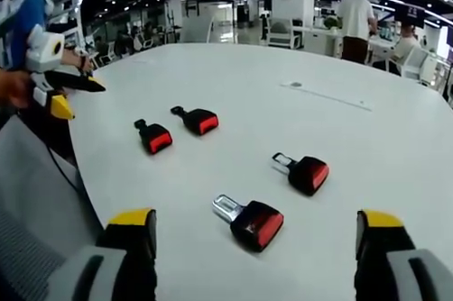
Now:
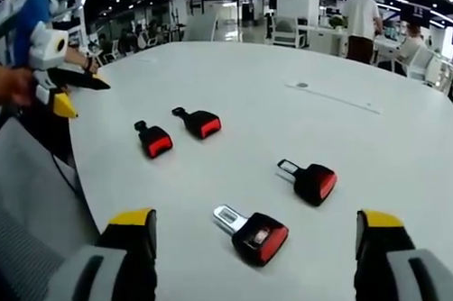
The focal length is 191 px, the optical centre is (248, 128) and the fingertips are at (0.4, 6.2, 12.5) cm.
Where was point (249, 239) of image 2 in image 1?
[247, 226]
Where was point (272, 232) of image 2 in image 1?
[268, 219]
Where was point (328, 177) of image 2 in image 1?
[321, 168]
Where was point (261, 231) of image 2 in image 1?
[258, 218]
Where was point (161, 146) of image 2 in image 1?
[162, 142]
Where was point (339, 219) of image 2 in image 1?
[332, 207]
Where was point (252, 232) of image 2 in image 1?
[249, 219]
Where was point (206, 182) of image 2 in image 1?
[204, 175]
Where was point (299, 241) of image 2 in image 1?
[293, 228]
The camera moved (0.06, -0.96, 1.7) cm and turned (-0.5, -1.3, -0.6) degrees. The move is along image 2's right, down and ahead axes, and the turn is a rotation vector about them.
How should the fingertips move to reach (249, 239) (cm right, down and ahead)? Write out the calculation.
Match in image 1: (247, 226)
Lens distortion: too large to triangulate
Depth ≈ 17.0 cm
Right of the camera ≈ 0.1 cm
Down from the camera ≈ 11.3 cm
Offset = (right, down, depth) − fingertips = (0.1, 11.3, 17.0) − (0.4, 6.2, 12.5) = (-0.3, 5.1, 4.5) cm
Between the fingers? no
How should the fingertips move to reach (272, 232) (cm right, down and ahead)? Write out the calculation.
Match in image 1: (268, 219)
Lens distortion: too large to triangulate
Depth ≈ 17.4 cm
Right of the camera ≈ 2.4 cm
Down from the camera ≈ 10.7 cm
Offset = (right, down, depth) − fingertips = (2.4, 10.7, 17.4) − (0.4, 6.2, 12.5) = (2.0, 4.5, 4.9) cm
Between the fingers? no
